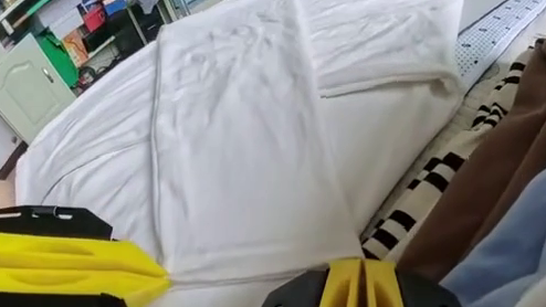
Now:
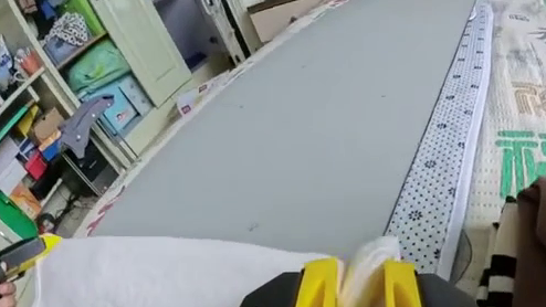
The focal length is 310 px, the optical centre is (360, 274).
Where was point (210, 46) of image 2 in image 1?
out of view
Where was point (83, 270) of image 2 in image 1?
[169, 39]
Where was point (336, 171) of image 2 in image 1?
[409, 8]
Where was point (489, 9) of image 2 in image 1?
out of view
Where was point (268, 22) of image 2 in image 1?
out of view
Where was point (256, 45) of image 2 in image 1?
out of view
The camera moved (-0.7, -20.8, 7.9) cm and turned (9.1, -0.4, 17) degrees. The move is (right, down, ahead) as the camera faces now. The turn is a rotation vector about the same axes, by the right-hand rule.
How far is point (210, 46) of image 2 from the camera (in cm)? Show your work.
Match in image 1: out of view, so can't triangulate
Depth ≈ 219.5 cm
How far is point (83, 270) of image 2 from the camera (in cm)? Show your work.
Match in image 1: (169, 39)
Lens distortion: too large to triangulate
Depth ≈ 33.6 cm
